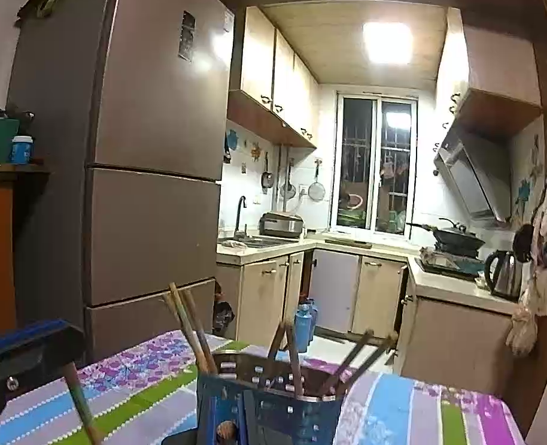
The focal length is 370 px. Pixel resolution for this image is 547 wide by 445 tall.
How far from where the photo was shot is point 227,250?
1865 millimetres

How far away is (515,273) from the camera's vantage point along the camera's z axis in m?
1.41

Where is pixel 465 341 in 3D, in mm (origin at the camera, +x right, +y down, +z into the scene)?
(836, 451, 1368)

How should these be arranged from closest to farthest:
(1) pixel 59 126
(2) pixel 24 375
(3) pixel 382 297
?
(2) pixel 24 375 < (1) pixel 59 126 < (3) pixel 382 297

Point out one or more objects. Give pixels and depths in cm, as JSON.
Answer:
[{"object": "blue perforated utensil holder", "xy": [285, 406], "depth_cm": 30.0}, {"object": "fridge", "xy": [129, 185], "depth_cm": 91.4}]

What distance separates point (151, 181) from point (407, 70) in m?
2.67

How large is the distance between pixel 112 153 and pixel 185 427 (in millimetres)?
684

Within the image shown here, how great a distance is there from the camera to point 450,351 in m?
1.39

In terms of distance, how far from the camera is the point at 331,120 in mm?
3524

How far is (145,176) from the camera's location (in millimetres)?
964

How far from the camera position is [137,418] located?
1.430 ft

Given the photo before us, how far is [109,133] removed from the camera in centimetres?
83.8

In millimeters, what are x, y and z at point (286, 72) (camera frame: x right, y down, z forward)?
(125, -1114, 2566)

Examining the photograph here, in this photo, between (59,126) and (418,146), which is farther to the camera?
(418,146)

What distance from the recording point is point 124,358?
635mm

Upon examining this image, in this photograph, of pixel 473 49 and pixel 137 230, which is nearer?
pixel 137 230

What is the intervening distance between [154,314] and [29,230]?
0.48 metres

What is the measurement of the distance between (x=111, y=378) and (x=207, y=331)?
77.0 centimetres
